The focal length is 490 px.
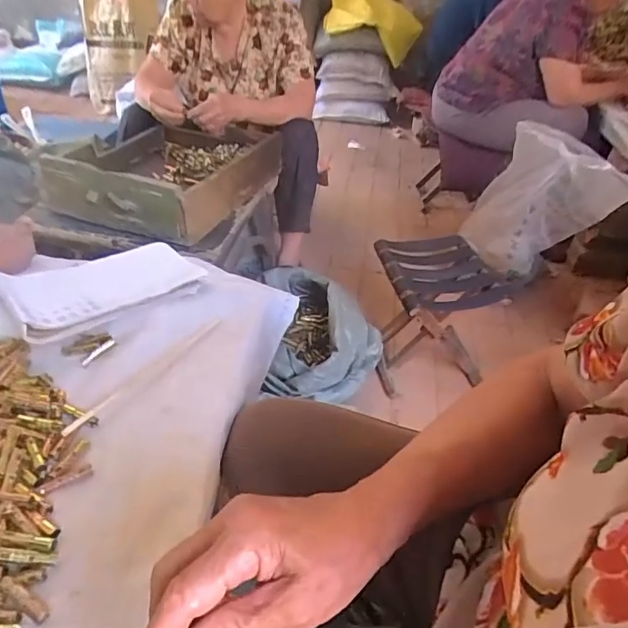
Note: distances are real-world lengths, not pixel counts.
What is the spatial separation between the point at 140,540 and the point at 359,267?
4.428ft

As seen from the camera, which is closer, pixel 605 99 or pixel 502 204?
pixel 502 204

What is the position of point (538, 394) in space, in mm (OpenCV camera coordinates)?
(164, 59, 351)

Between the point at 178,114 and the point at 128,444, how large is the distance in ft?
3.29

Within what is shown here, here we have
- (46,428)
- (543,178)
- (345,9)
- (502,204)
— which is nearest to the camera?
(46,428)

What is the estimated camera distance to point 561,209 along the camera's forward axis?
1338 millimetres

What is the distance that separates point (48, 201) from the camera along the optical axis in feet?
3.34

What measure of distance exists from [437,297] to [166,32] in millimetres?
1003

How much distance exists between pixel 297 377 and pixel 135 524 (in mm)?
751

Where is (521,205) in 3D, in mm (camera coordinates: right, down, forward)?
(577, -302, 1349)

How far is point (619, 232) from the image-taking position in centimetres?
158.7

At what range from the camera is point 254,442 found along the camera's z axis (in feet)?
1.39

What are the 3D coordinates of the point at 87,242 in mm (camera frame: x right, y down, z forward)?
(-443, -139, 977)

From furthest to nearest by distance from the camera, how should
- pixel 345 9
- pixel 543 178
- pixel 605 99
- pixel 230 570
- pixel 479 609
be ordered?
pixel 345 9, pixel 605 99, pixel 543 178, pixel 479 609, pixel 230 570

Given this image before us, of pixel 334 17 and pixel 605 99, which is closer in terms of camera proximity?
pixel 605 99

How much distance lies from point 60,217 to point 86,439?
0.73 metres

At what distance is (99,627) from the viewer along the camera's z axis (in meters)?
0.32

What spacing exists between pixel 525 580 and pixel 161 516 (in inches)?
10.66

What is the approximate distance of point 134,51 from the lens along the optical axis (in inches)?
94.23

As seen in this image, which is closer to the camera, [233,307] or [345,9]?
[233,307]

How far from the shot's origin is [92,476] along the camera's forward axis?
1.328 feet

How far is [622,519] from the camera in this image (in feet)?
0.65

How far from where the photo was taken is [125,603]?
0.33 metres
